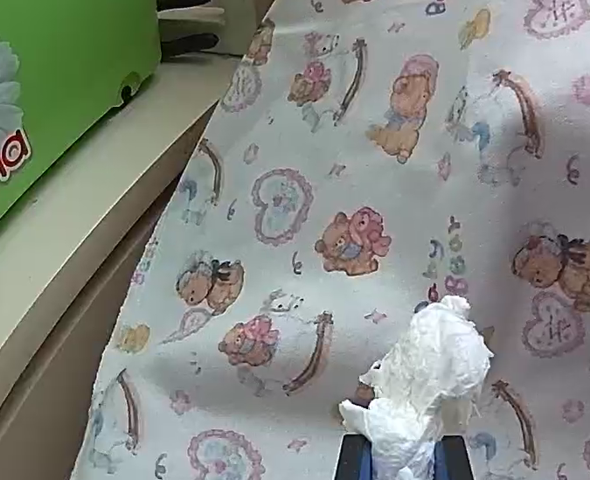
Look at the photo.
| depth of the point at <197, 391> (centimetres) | 21.5 |
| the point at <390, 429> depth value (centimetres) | 10.6 |
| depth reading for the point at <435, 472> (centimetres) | 9.9 |
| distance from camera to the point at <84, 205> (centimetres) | 30.0 |
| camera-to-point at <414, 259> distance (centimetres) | 20.2 |
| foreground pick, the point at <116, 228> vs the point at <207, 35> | point at <116, 228> |
